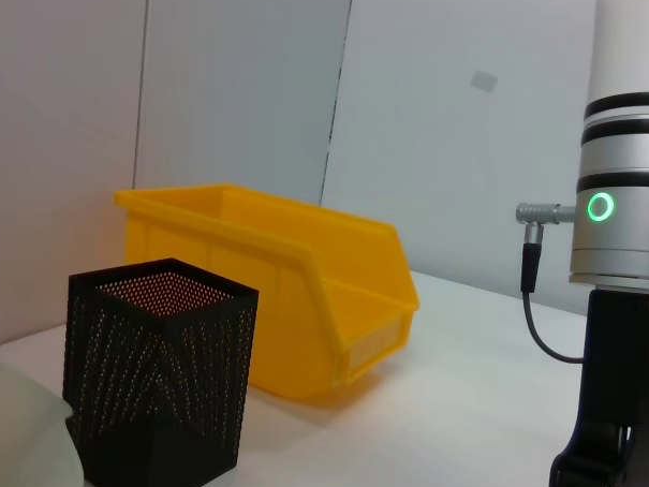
<question>Find the real distance, not the image one, between the surface at [104, 75] and the surface at [444, 129]. Use inches.</question>
<answer>Roughly 19.5 in</answer>
<question>Find the real distance, not the image one, between the surface at [3, 149] and the surface at [86, 282]. Use inches.</question>
<answer>Roughly 7.2 in</answer>
<question>Find the real distance, not the image one, between the surface at [212, 197] and the surface at [416, 461]. Use inches.</question>
<answer>Roughly 12.3 in</answer>
<question>Need depth of the surface at [444, 129] from the camera. Use inches.</question>
<answer>Roughly 35.1 in</answer>
<question>From this vantage point, how far off is the surface at [416, 461]? Use inches.</question>
<answer>Roughly 17.0 in</answer>
<question>Give the depth of the surface at [86, 282] relative to the camera. Use inches.</question>
<answer>Roughly 13.5 in</answer>
<question>The surface at [3, 149] is how far from the camera? Use inches.</question>
<answer>Roughly 18.4 in</answer>
<question>Which is at a greater distance from the camera, the surface at [212, 197] or the surface at [599, 387]?</question>
<answer>The surface at [212, 197]</answer>
